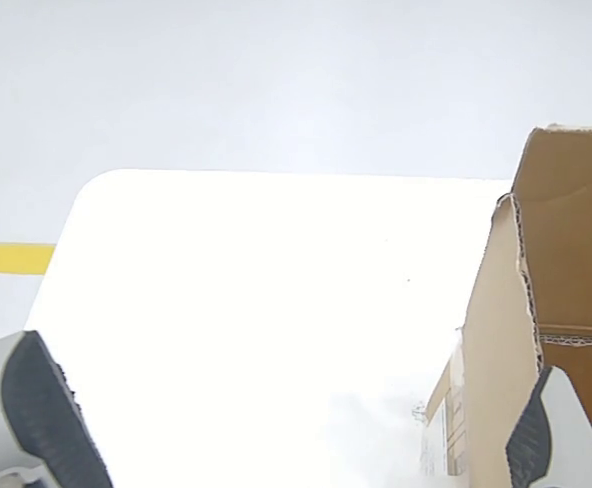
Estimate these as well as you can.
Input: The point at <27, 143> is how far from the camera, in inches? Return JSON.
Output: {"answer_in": 63.9}
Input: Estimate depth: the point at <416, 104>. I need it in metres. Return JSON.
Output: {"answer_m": 1.632}
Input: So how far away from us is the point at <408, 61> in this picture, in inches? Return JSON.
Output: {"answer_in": 69.3}
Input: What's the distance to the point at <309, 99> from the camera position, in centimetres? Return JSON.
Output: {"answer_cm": 166.8}
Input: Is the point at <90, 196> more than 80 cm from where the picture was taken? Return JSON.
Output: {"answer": false}
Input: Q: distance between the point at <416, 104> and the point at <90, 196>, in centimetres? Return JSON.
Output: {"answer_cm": 127.3}
